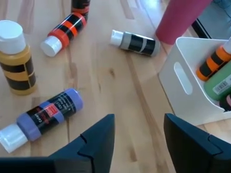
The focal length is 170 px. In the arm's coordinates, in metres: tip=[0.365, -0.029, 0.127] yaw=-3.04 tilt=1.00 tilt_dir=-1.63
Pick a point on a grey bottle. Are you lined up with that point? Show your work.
Grey bottle: pixel (135, 43)
Where the gripper would land if lowered straight down: (107, 168)
Error right in the picture ~ 0.034 m
Error up in the picture ~ 0.221 m
Picture right, in the arm's axes = (cos(yaw), sin(yaw)) = (cos(-3.04), sin(-3.04)) = (-0.995, -0.101)
Picture up, in the arm's axes = (-sin(yaw), cos(yaw)) = (0.101, -0.995)
Move = error right * picture right + error up * picture up = 0.034 * (-0.995, -0.101) + 0.221 * (0.101, -0.995) = (-0.012, -0.223) m
Goal = tip + move = (0.365, -0.029) + (-0.012, -0.223) = (0.353, -0.252) m
Distance to move = sqrt((-0.012)**2 + (-0.223)**2) = 0.223 m
Lined up (within 0.02 m)? 0.223 >= 0.02, so no
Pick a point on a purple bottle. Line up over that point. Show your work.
Purple bottle: pixel (44, 115)
Where the gripper would land if lowered straight down: (107, 168)
Error right in the picture ~ -0.084 m
Error up in the picture ~ 0.045 m
Picture right, in the arm's axes = (cos(yaw), sin(yaw)) = (cos(-3.04), sin(-3.04)) = (-0.995, -0.101)
Picture up, in the arm's axes = (-sin(yaw), cos(yaw)) = (0.101, -0.995)
Move = error right * picture right + error up * picture up = -0.084 * (-0.995, -0.101) + 0.045 * (0.101, -0.995) = (0.088, -0.036) m
Goal = tip + move = (0.365, -0.029) + (0.088, -0.036) = (0.453, -0.065) m
Distance to move = sqrt(0.088**2 + (-0.036)**2) = 0.095 m
Lined up before moving (within 0.02 m)? 0.095 >= 0.02, so no
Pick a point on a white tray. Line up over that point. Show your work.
White tray: pixel (191, 97)
Where the gripper would land if lowered straight down: (107, 168)
Error right in the picture ~ 0.109 m
Error up in the picture ~ 0.094 m
Picture right, in the arm's axes = (cos(yaw), sin(yaw)) = (cos(-3.04), sin(-3.04)) = (-0.995, -0.101)
Picture up, in the arm's axes = (-sin(yaw), cos(yaw)) = (0.101, -0.995)
Move = error right * picture right + error up * picture up = 0.109 * (-0.995, -0.101) + 0.094 * (0.101, -0.995) = (-0.099, -0.105) m
Goal = tip + move = (0.365, -0.029) + (-0.099, -0.105) = (0.266, -0.134) m
Distance to move = sqrt((-0.099)**2 + (-0.105)**2) = 0.144 m
Lined up before moving (within 0.02 m)? 0.144 >= 0.02, so no
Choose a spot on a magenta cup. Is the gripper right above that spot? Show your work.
Magenta cup: pixel (183, 20)
Where the gripper would land if lowered straight down: (107, 168)
Error right in the picture ~ 0.126 m
Error up in the picture ~ 0.281 m
Picture right, in the arm's axes = (cos(yaw), sin(yaw)) = (cos(-3.04), sin(-3.04)) = (-0.995, -0.101)
Picture up, in the arm's axes = (-sin(yaw), cos(yaw)) = (0.101, -0.995)
Move = error right * picture right + error up * picture up = 0.126 * (-0.995, -0.101) + 0.281 * (0.101, -0.995) = (-0.097, -0.292) m
Goal = tip + move = (0.365, -0.029) + (-0.097, -0.292) = (0.268, -0.321) m
Distance to move = sqrt((-0.097)**2 + (-0.292)**2) = 0.308 m
Lined up (within 0.02 m)? 0.308 >= 0.02, so no
